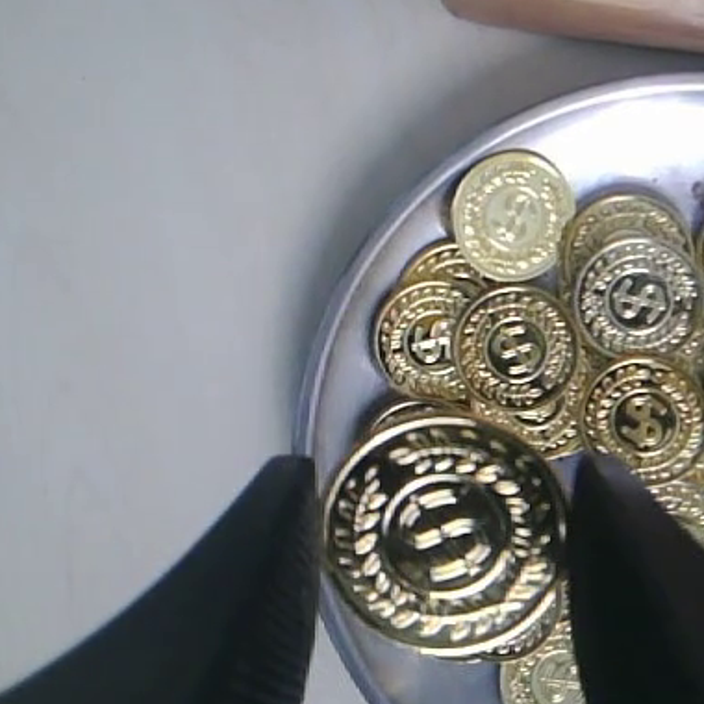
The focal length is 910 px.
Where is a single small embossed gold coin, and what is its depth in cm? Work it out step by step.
Position in the image: (445, 545)
Endpoints: (441, 655), (446, 416)
Size in pixels = sqrt((446 - 441)^2 + (655 - 416)^2) = 239 px
Physical size ≈ 3.4 cm
Depth = focal length * physical size / size in pixels = 910 * 3.4 / 239 = 12.9 cm
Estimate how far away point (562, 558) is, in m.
0.121
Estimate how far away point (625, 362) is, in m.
0.243
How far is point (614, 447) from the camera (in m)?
0.243
